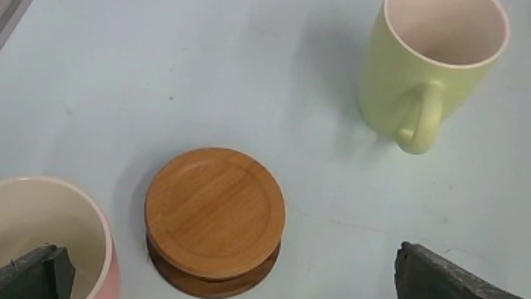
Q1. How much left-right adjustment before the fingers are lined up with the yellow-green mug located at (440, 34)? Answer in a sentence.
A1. In the left-right direction, the yellow-green mug located at (440, 34) is displaced from the claw by 150 mm to the right.

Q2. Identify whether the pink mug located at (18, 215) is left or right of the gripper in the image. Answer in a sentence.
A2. The pink mug located at (18, 215) is positioned to the gripper's left.

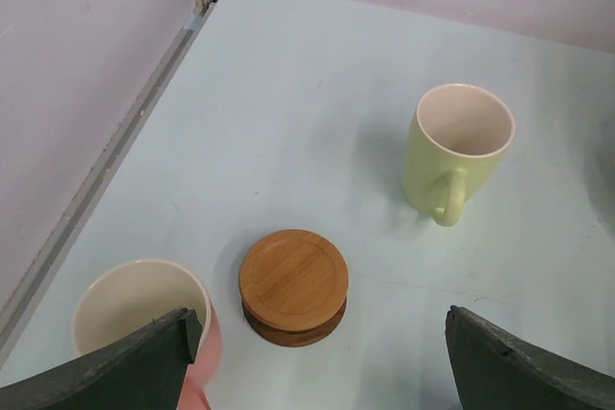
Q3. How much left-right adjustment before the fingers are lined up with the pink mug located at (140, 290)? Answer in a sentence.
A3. In the left-right direction, the pink mug located at (140, 290) is displaced from the claw by 121 mm to the left.

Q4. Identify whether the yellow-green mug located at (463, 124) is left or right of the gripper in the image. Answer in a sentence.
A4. The yellow-green mug located at (463, 124) is positioned to the gripper's right.

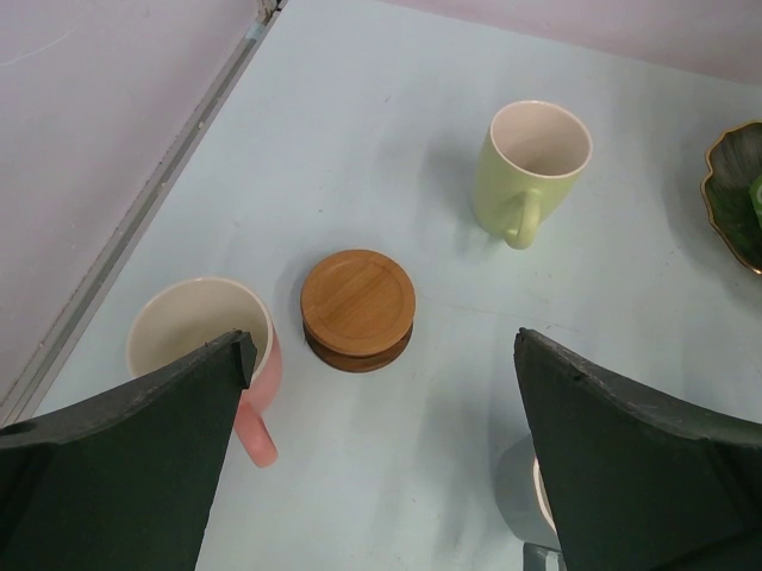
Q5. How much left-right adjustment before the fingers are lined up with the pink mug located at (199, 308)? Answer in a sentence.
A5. In the left-right direction, the pink mug located at (199, 308) is displaced from the claw by 118 mm to the left.

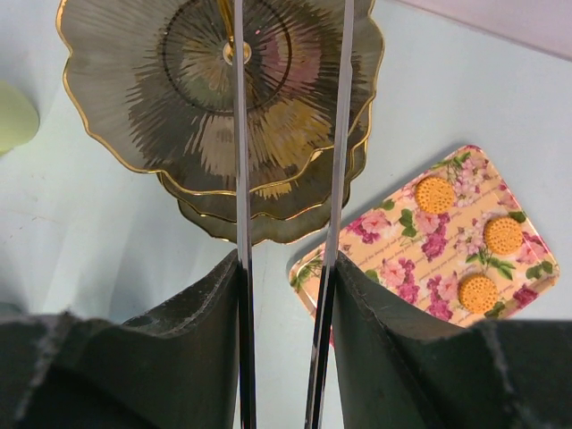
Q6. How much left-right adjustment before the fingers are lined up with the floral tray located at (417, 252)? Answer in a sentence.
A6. In the left-right direction, the floral tray located at (417, 252) is displaced from the claw by 163 mm to the right.

